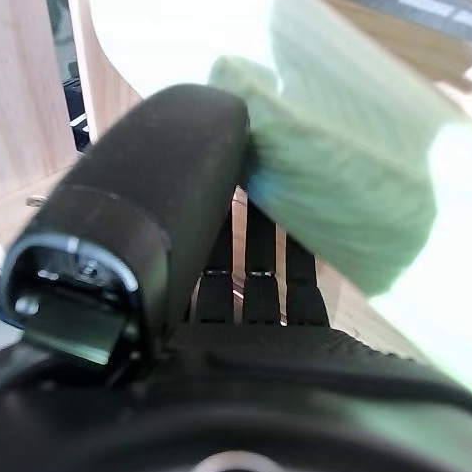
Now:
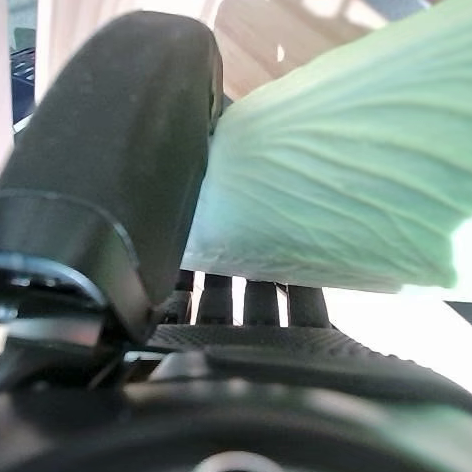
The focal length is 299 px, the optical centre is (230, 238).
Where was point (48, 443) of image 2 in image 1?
on the gripper
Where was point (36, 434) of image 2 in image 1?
on the gripper
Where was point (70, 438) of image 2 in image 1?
on the gripper
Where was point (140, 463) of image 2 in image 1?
on the gripper
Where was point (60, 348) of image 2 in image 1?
on the gripper
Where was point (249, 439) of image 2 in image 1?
on the gripper
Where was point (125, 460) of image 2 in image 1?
on the gripper
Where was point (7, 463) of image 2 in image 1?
on the gripper
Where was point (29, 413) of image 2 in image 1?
on the gripper
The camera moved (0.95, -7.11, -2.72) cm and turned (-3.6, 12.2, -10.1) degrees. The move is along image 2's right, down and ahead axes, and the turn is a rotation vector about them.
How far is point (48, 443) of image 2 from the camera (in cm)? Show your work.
In image 1: it moves with the camera, so can't triangulate
Estimated depth ≈ 4.1 cm
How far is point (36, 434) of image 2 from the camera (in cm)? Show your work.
In image 1: it moves with the camera, so can't triangulate
Estimated depth ≈ 4.2 cm
